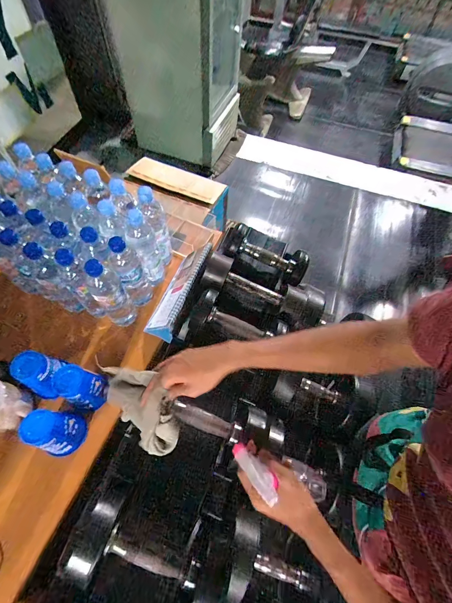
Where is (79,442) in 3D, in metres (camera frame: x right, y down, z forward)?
(-0.297, 0.285, 0.600)

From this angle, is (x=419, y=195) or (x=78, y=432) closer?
(x=78, y=432)

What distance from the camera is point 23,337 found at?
0.72m

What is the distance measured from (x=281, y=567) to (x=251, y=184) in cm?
194.9

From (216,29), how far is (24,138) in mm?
1430

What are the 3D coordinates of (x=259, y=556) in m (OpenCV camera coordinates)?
(0.073, 0.558, 0.649)

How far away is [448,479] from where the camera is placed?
39.8 cm

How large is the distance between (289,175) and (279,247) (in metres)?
1.54

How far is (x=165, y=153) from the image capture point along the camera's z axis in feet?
6.94

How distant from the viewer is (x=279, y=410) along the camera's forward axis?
2.592 feet

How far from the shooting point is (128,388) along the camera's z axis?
47.8cm

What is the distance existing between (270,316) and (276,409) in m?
0.28

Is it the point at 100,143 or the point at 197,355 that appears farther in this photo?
the point at 100,143

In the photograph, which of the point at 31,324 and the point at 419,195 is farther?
the point at 419,195

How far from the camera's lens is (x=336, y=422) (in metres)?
0.77

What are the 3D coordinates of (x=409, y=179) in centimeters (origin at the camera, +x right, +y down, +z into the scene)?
(125.7, -83.7, 202.7)

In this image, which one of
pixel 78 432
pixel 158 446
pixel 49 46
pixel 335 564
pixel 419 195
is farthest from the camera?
pixel 419 195

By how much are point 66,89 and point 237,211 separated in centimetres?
124.2

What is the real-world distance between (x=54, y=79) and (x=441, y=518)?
2421 mm

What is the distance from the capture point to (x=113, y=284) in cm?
62.5

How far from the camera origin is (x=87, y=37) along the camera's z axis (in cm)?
148.1

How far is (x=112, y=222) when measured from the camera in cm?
64.5

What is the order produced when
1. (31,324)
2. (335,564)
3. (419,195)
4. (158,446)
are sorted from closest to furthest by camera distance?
1. (335,564)
2. (158,446)
3. (31,324)
4. (419,195)
